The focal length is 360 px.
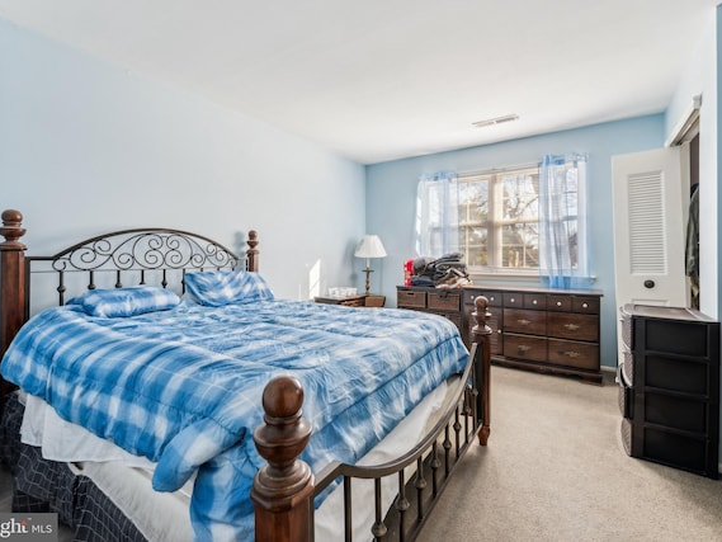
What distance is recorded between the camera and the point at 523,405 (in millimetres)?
2784

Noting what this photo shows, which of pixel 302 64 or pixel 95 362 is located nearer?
pixel 95 362

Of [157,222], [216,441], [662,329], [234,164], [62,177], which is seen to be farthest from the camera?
[234,164]

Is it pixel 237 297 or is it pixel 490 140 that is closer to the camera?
pixel 237 297

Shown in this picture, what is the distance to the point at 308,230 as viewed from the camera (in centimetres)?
430

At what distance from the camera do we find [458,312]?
3.82 meters

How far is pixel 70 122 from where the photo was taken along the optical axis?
2.46 m

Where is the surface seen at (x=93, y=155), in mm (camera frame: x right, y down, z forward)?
(-1831, -792, 2555)

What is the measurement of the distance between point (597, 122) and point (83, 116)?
4.42 m

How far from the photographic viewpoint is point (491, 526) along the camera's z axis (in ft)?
5.04

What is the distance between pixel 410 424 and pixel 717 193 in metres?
2.06

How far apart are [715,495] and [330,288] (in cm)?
368

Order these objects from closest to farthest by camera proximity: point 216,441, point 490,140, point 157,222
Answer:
1. point 216,441
2. point 157,222
3. point 490,140

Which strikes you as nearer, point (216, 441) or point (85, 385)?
point (216, 441)

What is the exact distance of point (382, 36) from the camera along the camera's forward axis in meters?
2.25

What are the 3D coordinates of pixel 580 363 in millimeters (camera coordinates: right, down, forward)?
(2078, 875, 3317)

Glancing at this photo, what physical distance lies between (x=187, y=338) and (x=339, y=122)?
9.00 feet

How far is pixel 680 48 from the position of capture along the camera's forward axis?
2.31m

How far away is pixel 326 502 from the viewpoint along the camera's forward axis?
1045mm

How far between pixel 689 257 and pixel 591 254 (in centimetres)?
87

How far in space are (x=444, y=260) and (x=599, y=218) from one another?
162 centimetres

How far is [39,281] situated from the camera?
7.74ft

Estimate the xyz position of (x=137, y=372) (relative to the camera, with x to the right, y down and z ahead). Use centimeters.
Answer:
(-77, 35, 128)
